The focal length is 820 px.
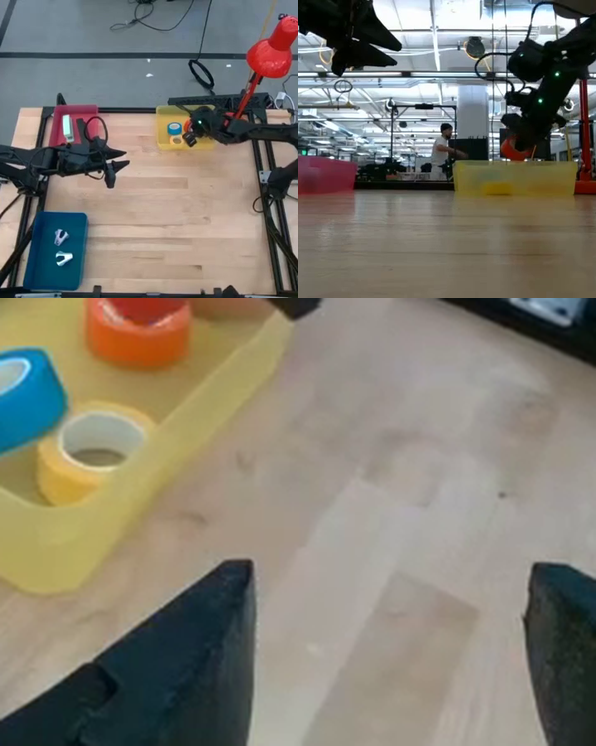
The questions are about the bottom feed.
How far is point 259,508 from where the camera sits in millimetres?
431

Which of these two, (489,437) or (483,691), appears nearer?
(483,691)

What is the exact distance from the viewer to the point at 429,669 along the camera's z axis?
1.260 ft

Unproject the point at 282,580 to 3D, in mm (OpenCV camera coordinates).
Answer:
(-7, 28, 400)

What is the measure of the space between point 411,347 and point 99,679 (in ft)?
1.72

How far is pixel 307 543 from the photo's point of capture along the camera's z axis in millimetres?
421

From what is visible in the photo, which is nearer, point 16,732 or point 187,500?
point 16,732

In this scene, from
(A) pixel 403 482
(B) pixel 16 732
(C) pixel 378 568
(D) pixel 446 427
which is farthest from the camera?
(D) pixel 446 427

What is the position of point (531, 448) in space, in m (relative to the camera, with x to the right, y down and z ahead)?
(0.150, -0.048, 0.519)

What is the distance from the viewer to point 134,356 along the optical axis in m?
0.48

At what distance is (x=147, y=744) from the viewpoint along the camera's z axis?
0.06 m

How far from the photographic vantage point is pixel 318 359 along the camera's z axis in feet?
1.75

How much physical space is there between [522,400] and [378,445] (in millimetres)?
131

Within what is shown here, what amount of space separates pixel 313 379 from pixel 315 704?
0.23 meters

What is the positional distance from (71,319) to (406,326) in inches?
9.31

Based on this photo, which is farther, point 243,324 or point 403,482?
point 243,324

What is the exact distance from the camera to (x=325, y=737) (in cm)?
34.9

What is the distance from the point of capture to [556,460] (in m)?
0.51

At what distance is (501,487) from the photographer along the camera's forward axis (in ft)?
1.59

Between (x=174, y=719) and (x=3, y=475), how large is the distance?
36.5 cm

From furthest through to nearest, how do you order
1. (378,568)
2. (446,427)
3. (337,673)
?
(446,427), (378,568), (337,673)

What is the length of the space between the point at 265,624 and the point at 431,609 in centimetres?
8.6

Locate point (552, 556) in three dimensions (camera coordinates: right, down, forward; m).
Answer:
(0.141, 0.018, 0.454)
